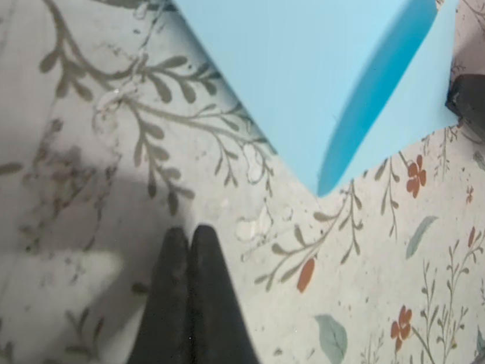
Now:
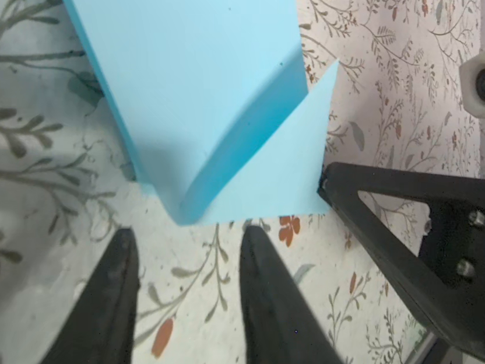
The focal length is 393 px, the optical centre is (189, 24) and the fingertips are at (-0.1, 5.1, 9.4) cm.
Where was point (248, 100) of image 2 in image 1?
[377, 43]
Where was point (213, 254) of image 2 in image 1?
[348, 201]
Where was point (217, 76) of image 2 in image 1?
[347, 15]
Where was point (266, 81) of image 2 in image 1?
[394, 19]
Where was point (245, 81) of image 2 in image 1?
[373, 22]
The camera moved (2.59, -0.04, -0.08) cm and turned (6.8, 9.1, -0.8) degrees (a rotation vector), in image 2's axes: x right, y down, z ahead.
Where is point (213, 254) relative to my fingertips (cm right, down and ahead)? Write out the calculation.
Same point in image 1: (348, 201)
Lens distortion: small
Corrected for the turn = (348, 201) rotated by (-6.8, -9.1, 0.8) degrees = (284, 252)
Disparity in x = 284 - 213 = 71 px
Pixels from centre = 284 - 189 = 95 px
Depth = (focal length * move right - pixels from centre * move ahead) / disparity = (393 * 2.59 - 95 * (-0.08)) / 71 = (1017.87 - (-7.6)) / 71 = 1025.47 / 71 = 14.4 cm
Right of the camera: about 0.9 cm
Down from the camera: about 7.9 cm
Offset = (right, down, depth) - fingertips = (0.9, 7.9, 14.4) - (-0.1, 5.1, 9.4) = (1.0, 2.8, 5.0) cm
Would the fingertips close on that exact spot? no
